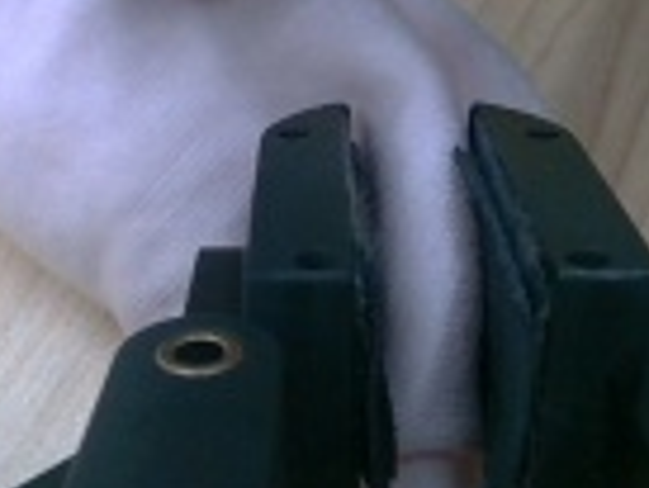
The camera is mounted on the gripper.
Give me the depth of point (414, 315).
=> Point (414, 315) sits about 7.7 cm away.
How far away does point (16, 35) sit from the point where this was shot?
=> Roughly 10.0 cm.
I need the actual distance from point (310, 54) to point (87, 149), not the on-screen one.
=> Around 2.4 cm, point to point.
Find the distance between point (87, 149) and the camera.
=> I'd estimate 9.9 cm.
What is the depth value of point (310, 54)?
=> Looks like 9.1 cm.
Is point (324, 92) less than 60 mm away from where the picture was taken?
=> no
